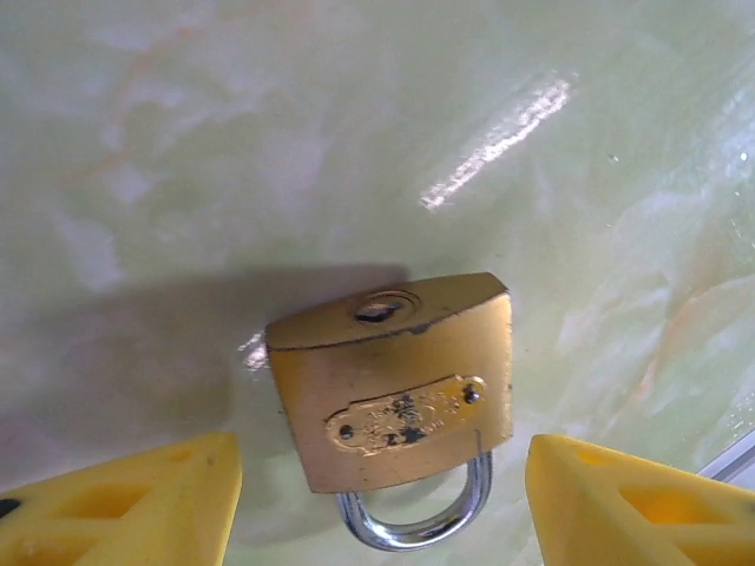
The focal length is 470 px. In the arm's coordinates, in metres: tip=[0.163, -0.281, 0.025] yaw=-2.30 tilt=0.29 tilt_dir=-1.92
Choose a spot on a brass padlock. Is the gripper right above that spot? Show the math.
Brass padlock: pixel (395, 382)
Where the gripper would land: (382, 427)
Error right in the picture ≈ 0.001 m
Error up in the picture ≈ 0.016 m
Picture right, in the arm's axes = (cos(yaw), sin(yaw)) = (cos(-2.30), sin(-2.30)) = (-0.666, -0.746)
Picture up, in the arm's axes = (-sin(yaw), cos(yaw)) = (0.746, -0.666)
Move = error right · picture right + error up · picture up = 0.001 · (-0.666, -0.746) + 0.016 · (0.746, -0.666) = (0.011, -0.011) m
New position = tip + move = (0.163, -0.281) + (0.011, -0.011) = (0.174, -0.292) m
Distance to move = √(0.011² + (-0.011)²) = 0.016 m
Lined up (within 0.02 m)? 0.016 < 0.02, so yes
